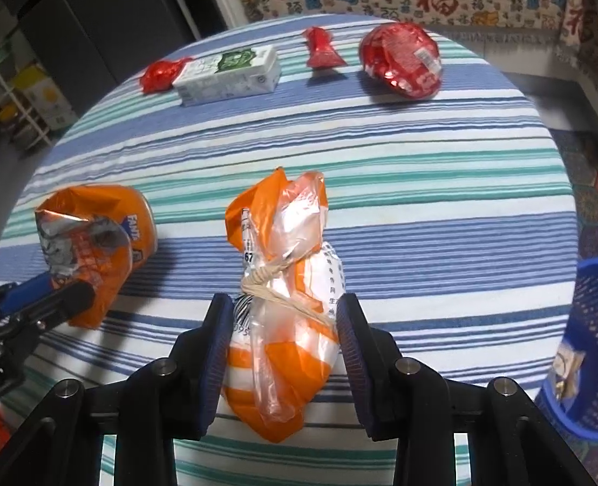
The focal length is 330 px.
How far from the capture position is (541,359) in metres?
0.141

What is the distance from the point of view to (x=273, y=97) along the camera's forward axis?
323mm

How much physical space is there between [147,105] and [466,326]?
1.458 feet

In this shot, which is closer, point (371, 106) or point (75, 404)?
point (75, 404)

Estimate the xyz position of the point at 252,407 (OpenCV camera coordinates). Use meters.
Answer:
(-0.014, 0.052, 0.095)

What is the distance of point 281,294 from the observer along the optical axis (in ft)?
0.345

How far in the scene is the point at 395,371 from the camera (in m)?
0.075

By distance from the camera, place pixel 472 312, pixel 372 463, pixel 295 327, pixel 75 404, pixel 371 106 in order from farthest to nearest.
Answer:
pixel 371 106 > pixel 472 312 > pixel 372 463 > pixel 295 327 > pixel 75 404

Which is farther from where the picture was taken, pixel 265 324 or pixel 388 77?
pixel 388 77

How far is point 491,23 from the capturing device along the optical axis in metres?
0.636

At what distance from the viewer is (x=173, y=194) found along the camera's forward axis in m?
0.275

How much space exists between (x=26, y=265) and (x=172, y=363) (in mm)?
327

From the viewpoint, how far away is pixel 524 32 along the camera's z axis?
2.031ft

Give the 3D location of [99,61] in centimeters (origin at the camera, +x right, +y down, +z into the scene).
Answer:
(-78.4, -70.9, 98.8)

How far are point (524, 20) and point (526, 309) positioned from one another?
35.33 inches

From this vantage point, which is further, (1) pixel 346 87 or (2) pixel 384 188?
(1) pixel 346 87

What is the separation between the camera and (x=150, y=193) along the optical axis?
28.4 cm

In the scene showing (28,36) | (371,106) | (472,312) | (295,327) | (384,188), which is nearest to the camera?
(295,327)

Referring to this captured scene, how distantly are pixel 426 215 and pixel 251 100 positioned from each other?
224mm

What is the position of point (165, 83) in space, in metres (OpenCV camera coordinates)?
(-0.182, -0.216, 0.389)

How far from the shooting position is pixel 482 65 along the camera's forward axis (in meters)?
0.283

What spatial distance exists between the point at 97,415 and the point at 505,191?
0.828 ft

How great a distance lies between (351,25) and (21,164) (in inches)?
90.65
